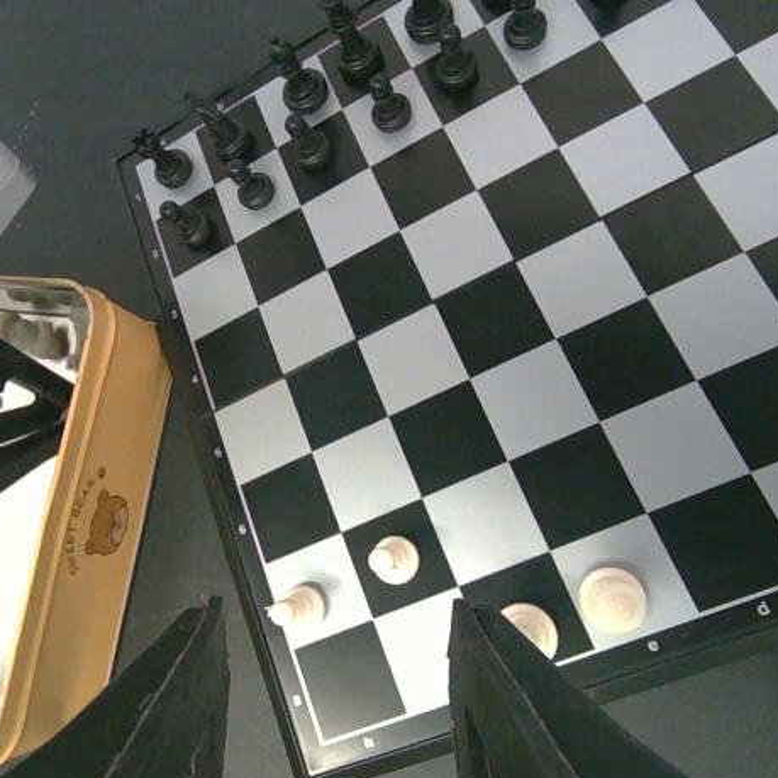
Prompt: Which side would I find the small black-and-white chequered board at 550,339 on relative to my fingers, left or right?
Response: Right.

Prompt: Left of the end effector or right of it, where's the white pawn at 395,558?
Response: Right.

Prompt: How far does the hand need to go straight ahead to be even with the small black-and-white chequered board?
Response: Approx. 142 millimeters.

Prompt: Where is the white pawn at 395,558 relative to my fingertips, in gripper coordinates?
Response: 21 millimeters right, 69 millimeters down, 105 millimeters forward.

